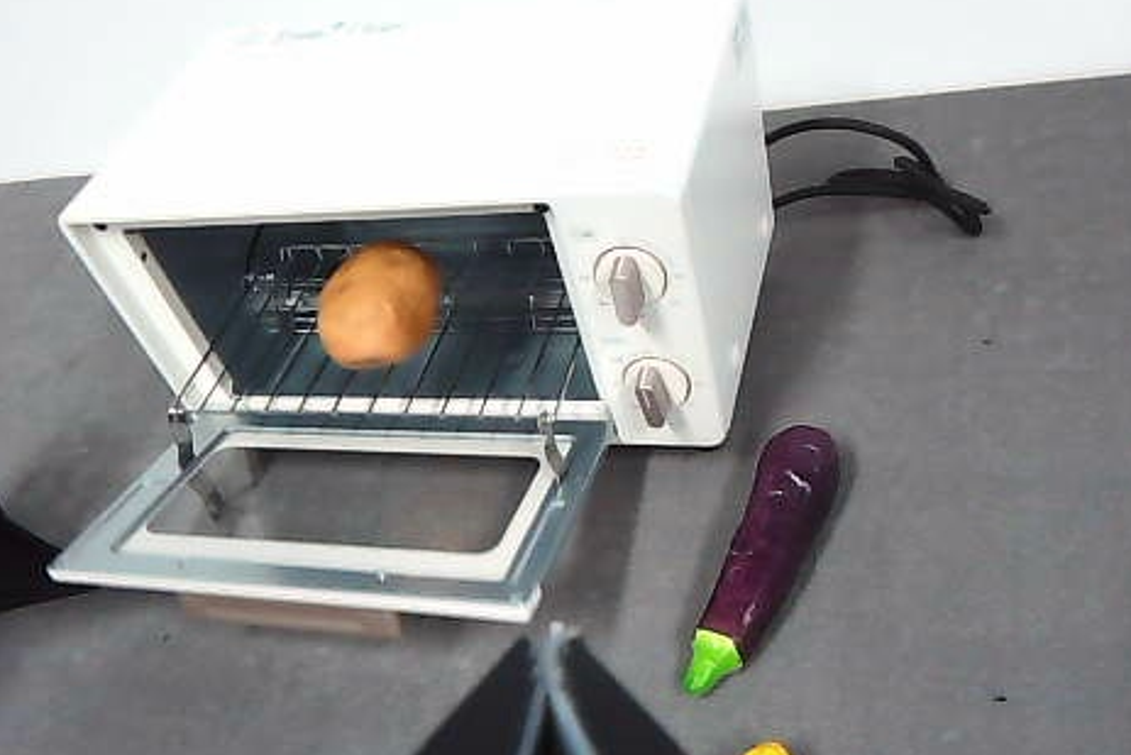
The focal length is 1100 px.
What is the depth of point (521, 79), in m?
0.605
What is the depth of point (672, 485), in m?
0.651
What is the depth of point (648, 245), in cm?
53.0
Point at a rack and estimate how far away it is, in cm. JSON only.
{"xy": [501, 355], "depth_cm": 71.3}
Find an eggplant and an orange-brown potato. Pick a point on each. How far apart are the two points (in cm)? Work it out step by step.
Eggplant: at (790, 502), depth ≈ 57.4 cm
Orange-brown potato: at (382, 294), depth ≈ 61.3 cm
Offset across the image ≈ 24.7 cm
Depth offset = 61.3 - 57.4 = 3.9 cm
Total distance = √(offset across the image² + depth offset²) = √(24.7² + 3.9²) = 25.0 cm
